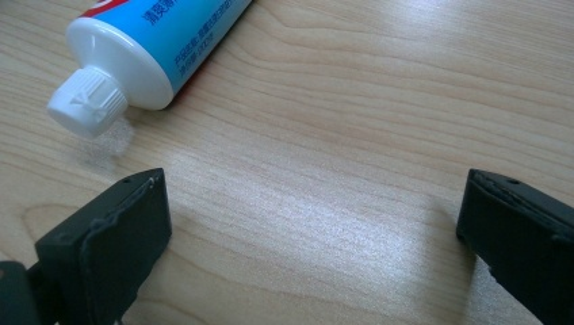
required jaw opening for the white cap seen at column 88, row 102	2.1 cm.
